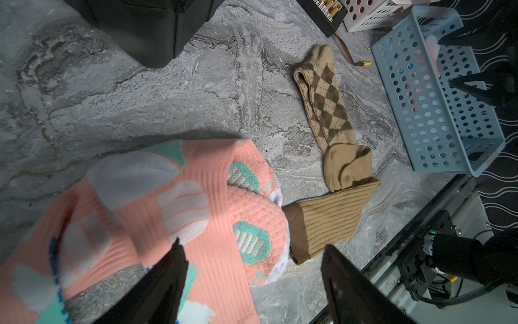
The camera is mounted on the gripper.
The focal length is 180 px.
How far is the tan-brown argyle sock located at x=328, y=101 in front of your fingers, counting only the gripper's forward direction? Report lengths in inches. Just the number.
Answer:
9.4
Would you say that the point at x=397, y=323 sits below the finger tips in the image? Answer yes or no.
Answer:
Yes
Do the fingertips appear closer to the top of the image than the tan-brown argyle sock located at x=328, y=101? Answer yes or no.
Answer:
No
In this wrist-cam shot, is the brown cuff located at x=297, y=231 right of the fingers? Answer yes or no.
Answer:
Yes
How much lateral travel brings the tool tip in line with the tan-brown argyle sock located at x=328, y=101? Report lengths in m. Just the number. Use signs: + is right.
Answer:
0.120
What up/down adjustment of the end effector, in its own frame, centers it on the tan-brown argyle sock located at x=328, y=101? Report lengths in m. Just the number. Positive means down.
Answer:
-0.025
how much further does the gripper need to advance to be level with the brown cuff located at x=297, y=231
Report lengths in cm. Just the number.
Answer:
10.9
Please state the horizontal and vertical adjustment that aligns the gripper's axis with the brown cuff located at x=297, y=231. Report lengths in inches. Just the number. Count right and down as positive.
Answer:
(2.2, 4.3)
